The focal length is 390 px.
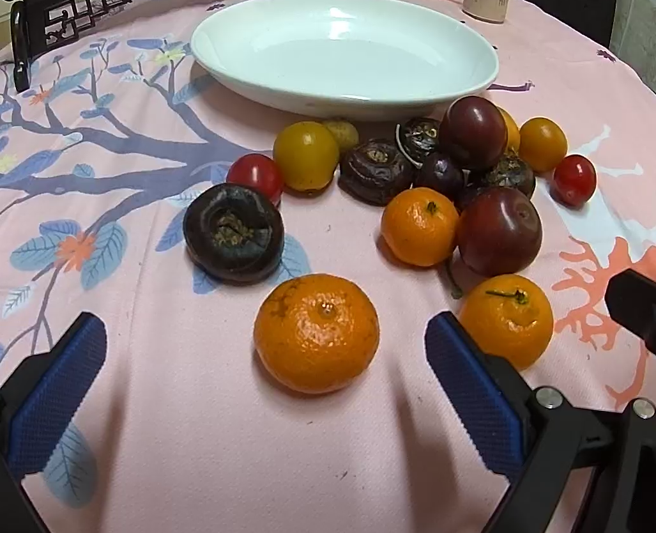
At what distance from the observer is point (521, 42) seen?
1.254 ft

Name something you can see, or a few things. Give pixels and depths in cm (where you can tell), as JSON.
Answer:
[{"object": "pink tablecloth", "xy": [201, 501], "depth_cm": 11.7}, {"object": "white plate", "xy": [467, 77]}]

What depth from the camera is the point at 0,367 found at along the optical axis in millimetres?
131

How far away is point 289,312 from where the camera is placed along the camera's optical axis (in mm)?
133

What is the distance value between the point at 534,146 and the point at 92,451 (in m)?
0.285

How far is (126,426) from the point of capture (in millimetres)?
129

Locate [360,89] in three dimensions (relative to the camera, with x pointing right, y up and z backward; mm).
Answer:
(27, 129, -270)

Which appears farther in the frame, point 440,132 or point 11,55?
point 11,55

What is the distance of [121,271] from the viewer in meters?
0.171

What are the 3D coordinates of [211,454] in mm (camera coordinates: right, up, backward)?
(-39, -71, -129)

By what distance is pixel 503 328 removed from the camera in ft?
0.439

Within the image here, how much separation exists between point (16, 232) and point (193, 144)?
0.128 meters

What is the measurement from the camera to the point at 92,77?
0.294m

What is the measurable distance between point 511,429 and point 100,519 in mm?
135

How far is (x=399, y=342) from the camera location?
16.3 centimetres

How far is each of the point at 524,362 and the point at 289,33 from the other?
34.9 centimetres

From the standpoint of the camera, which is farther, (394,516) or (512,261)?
(512,261)

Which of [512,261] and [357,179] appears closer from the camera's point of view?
[512,261]
